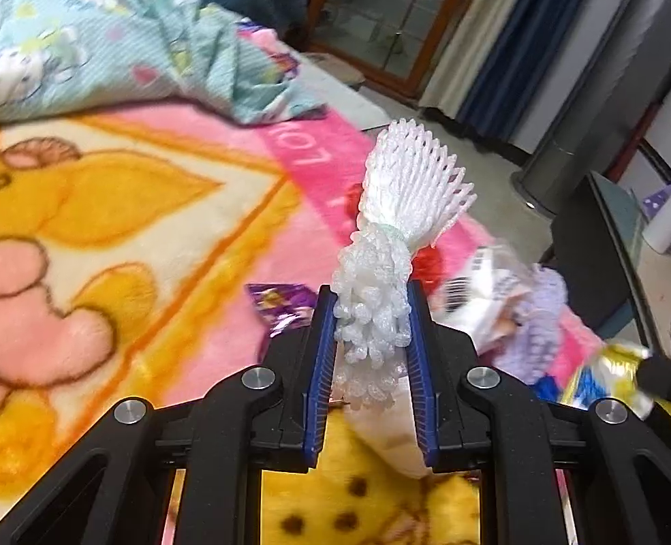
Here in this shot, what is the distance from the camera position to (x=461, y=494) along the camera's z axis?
23.0 cm

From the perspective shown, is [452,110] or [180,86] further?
[452,110]

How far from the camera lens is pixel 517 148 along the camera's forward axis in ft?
6.934

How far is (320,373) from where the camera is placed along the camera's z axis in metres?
0.086

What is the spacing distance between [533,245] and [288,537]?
1.691m

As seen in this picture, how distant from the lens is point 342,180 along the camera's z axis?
1.399 ft

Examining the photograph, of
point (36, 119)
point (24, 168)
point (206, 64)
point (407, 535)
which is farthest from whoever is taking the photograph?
point (206, 64)

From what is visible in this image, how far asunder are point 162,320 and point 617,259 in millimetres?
1075

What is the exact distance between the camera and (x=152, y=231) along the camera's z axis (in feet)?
0.957

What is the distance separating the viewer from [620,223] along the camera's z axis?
101.0cm

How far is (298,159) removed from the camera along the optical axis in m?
0.424

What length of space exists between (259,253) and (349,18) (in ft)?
7.973

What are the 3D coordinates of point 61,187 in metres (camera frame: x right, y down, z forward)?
(-0.223, -0.058, 0.282)

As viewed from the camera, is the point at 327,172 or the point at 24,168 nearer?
the point at 24,168

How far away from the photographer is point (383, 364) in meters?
0.108

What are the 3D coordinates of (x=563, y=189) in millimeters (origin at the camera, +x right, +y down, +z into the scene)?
(1098, -371, 1778)

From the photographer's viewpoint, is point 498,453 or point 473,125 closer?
point 498,453

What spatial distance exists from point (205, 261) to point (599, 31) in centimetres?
225.3

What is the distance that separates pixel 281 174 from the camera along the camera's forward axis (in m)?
0.398

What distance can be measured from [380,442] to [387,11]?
98.64 inches

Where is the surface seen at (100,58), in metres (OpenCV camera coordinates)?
(-0.248, -0.205, 0.340)

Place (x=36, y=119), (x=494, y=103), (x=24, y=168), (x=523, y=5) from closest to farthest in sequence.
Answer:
(x=24, y=168) < (x=36, y=119) < (x=523, y=5) < (x=494, y=103)

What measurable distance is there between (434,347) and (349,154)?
0.409 meters
